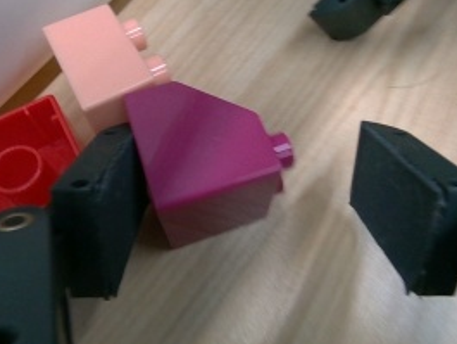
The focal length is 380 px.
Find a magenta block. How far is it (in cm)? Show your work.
Position in the image: (212, 159)
Edges: (145, 173), (266, 133)
Size in pixels = sqrt((266 - 145)^2 + (173 - 133)^2) = 127 px
True size: about 2.7 cm
Depth = focal length * true size / size in pixels = 380 * 2.7 / 127 = 8.1 cm
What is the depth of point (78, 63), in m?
0.094
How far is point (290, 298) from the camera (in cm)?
9.9
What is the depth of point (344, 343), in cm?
9.5
